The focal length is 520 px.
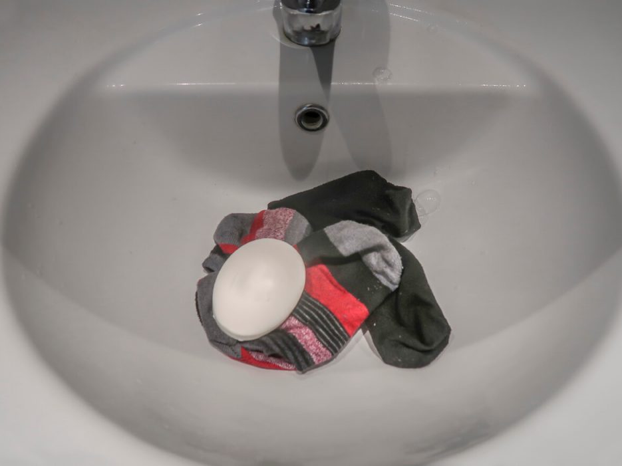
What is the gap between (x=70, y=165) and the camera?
514 millimetres

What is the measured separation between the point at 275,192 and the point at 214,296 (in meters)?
0.19

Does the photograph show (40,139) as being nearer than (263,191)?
Yes

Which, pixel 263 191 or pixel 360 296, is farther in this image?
pixel 263 191

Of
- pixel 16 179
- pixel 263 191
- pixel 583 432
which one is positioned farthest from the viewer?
pixel 263 191

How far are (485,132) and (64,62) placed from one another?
452 mm

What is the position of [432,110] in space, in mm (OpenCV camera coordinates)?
(133, -136, 566)

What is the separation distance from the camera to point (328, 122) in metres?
0.58

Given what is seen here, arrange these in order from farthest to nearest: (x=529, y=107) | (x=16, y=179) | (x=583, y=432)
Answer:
(x=529, y=107) > (x=16, y=179) > (x=583, y=432)

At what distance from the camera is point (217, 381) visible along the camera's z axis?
0.48m

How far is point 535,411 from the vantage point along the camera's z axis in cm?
35

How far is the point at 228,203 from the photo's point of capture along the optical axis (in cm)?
64

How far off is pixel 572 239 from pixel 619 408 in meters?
0.18

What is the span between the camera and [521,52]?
1.74 ft

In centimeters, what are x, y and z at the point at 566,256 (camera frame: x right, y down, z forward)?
(24, 2, 48)

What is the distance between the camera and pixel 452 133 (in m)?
0.59

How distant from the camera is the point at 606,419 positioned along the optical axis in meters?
0.34

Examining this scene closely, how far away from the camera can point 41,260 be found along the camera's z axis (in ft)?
1.49

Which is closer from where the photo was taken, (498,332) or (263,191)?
(498,332)

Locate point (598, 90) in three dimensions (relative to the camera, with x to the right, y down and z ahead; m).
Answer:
(0.28, -0.14, 0.49)

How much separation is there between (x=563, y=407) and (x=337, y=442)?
169 millimetres

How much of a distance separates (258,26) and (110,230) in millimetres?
271

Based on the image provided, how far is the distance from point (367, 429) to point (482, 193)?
1.00 feet
